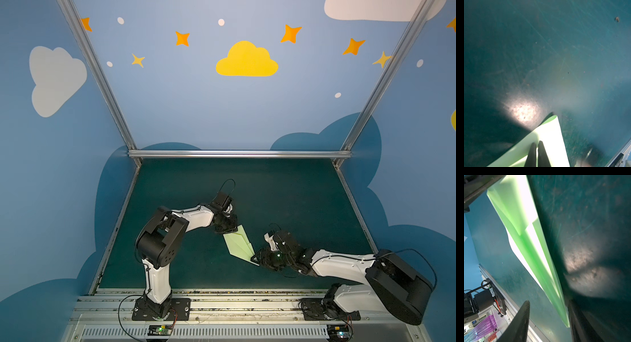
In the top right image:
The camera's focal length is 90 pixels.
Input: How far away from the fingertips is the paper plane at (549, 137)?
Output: 1.8 cm
